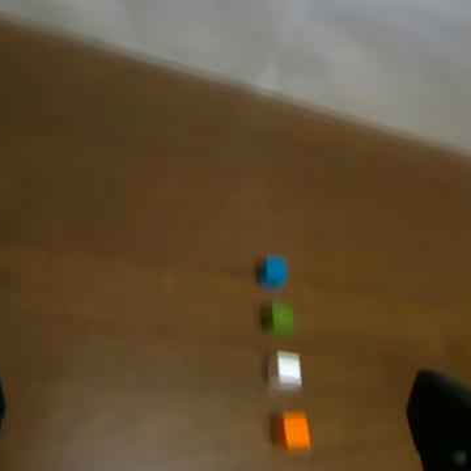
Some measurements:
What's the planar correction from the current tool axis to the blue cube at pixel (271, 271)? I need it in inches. Move 2.5 in right and 7.8 in down.
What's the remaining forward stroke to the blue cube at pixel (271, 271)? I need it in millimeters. 382 mm more.
